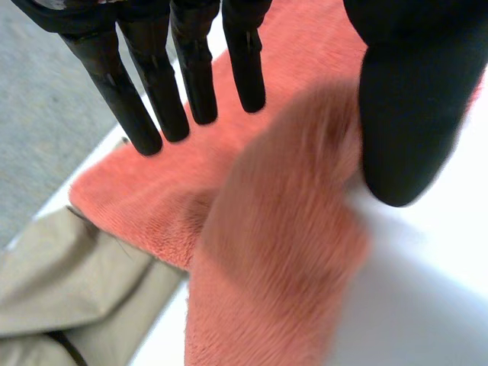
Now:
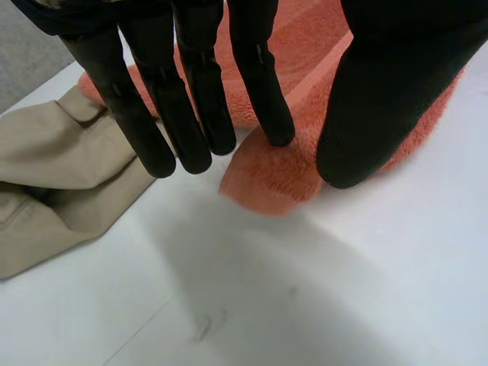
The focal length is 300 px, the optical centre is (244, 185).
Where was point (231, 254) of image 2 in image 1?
out of view
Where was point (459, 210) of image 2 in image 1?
out of view
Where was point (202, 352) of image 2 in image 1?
out of view
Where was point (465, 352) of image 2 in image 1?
out of view
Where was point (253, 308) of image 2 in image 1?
out of view
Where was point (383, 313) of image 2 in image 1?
out of view
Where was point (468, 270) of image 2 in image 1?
out of view
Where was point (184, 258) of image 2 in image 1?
out of view
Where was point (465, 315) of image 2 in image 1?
out of view
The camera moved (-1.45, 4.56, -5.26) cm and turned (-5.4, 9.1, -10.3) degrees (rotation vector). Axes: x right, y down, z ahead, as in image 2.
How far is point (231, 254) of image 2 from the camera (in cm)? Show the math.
Same point in image 1: out of view, so can't triangulate
Estimated depth ≈ 18.8 cm
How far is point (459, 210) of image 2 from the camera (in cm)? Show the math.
Same point in image 1: out of view, so can't triangulate
Estimated depth ≈ 15.7 cm
